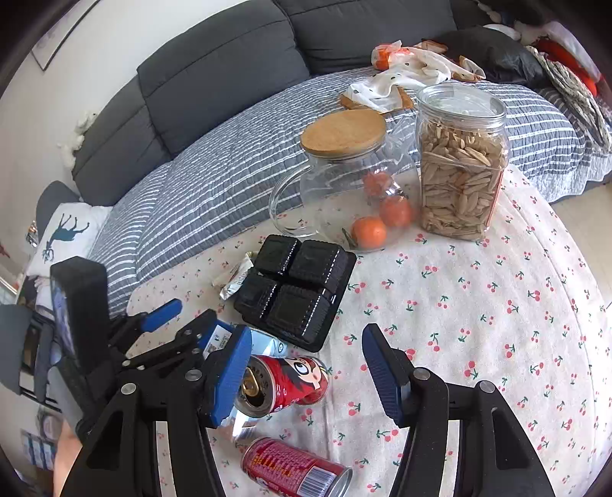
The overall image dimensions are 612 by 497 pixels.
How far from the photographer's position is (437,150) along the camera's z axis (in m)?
0.16

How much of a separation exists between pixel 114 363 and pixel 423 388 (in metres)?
0.17

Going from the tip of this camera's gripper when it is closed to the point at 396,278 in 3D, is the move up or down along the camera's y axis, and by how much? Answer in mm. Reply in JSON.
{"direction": "up", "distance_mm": 27}

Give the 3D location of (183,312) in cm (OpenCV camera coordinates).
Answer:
(-19.6, 6.9, 33.3)

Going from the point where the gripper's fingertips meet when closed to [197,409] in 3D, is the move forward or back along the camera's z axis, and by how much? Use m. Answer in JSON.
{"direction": "back", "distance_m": 0.073}

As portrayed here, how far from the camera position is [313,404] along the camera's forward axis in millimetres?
202

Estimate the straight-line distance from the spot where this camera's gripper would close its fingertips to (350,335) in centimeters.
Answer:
10.8

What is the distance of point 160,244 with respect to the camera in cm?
40.8

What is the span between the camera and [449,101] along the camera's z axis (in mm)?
134

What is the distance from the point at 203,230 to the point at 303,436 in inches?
13.66

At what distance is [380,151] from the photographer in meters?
0.19

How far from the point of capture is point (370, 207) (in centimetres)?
23.3

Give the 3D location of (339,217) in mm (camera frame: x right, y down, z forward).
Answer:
(34, -55, 249)

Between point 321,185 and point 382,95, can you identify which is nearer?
point 321,185

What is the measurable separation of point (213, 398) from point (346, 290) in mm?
204

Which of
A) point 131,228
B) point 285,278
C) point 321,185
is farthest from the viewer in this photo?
point 131,228

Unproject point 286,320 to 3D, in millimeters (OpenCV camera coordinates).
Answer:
(-21, 49, 223)

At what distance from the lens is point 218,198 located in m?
0.37

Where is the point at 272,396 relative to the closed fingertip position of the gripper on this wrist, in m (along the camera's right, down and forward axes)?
(-0.025, 0.050, 0.013)

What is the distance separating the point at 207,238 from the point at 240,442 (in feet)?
1.06

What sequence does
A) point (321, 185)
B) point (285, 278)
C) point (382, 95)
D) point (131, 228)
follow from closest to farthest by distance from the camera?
1. point (321, 185)
2. point (285, 278)
3. point (382, 95)
4. point (131, 228)

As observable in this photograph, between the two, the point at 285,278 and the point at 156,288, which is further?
the point at 156,288

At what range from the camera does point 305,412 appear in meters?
0.20

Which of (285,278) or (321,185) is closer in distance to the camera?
(321,185)

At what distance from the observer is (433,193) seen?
0.21 meters

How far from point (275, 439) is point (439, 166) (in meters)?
0.29

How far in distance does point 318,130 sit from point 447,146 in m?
0.12
